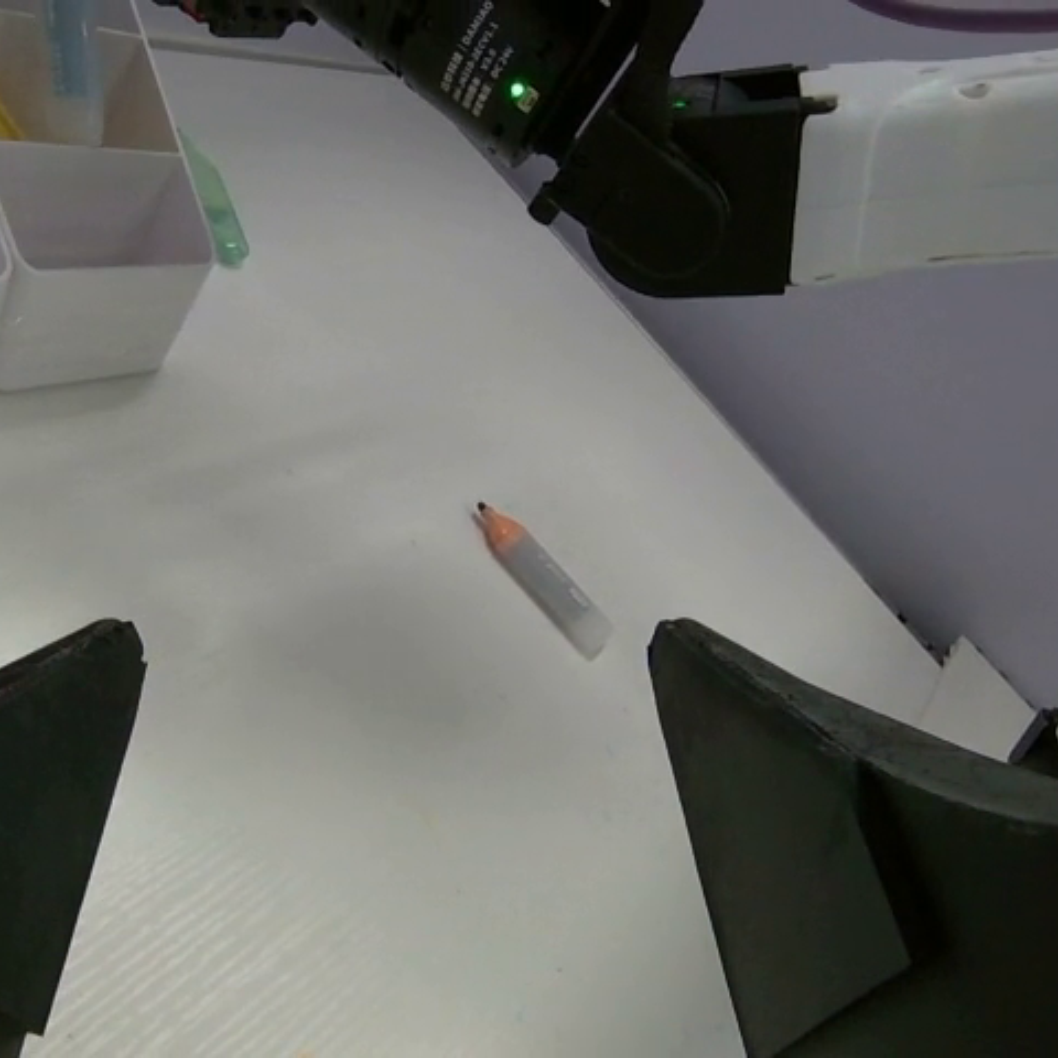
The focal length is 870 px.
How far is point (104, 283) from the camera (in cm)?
34.8
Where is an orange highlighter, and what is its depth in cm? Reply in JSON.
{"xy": [516, 549], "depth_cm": 47.5}
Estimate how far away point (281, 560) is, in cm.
39.9
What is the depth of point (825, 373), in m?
0.722
